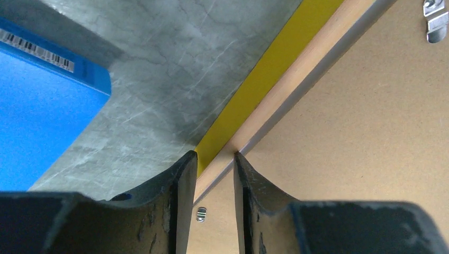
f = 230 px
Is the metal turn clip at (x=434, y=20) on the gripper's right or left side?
right
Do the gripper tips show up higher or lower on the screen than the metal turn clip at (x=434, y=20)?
lower
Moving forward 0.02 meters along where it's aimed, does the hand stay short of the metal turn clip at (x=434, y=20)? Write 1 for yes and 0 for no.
1
